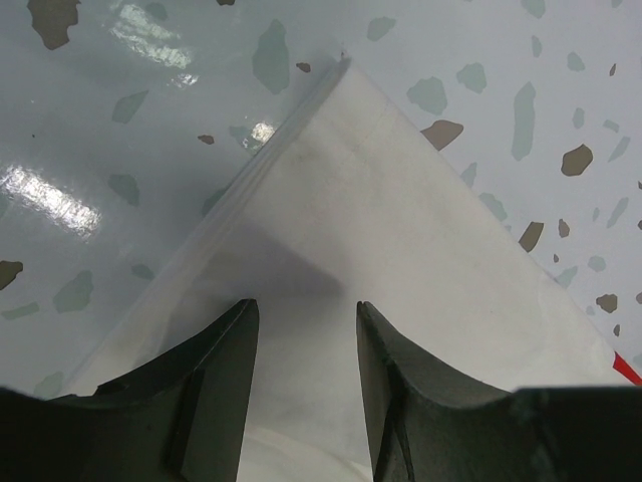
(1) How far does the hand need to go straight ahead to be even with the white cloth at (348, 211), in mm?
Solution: 33
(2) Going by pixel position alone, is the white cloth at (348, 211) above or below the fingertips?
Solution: above
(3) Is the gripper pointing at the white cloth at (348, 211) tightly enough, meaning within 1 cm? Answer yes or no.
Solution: no
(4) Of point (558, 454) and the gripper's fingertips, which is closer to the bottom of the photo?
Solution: point (558, 454)
